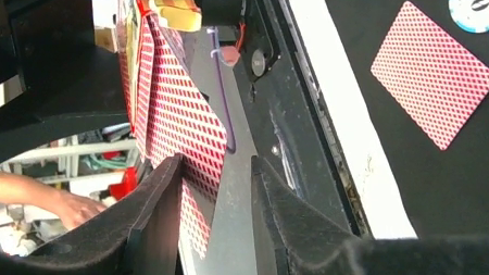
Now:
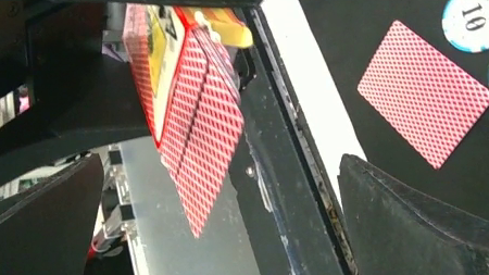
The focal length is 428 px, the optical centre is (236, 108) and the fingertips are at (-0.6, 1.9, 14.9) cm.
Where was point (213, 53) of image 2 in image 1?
[167, 38]
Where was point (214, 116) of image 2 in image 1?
[172, 102]
